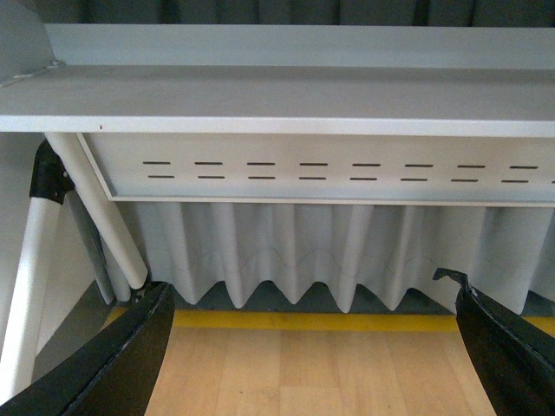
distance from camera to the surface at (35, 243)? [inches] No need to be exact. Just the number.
20

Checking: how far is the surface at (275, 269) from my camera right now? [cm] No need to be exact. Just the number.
80

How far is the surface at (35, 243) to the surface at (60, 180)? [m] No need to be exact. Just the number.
0.10

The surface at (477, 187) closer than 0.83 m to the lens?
Yes.

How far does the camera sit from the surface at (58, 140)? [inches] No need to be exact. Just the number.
18

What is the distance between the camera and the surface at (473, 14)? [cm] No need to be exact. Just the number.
56

